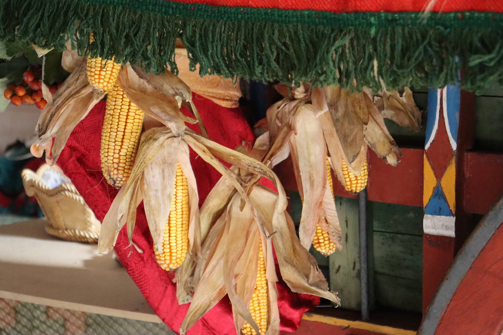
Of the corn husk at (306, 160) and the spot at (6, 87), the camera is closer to the corn husk at (306, 160).
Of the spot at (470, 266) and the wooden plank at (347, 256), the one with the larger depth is the wooden plank at (347, 256).
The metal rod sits 1040 mm from the camera.
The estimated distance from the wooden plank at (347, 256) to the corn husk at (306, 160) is 272 mm.
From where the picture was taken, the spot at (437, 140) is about 890 mm away.
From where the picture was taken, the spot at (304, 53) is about 698 mm away.
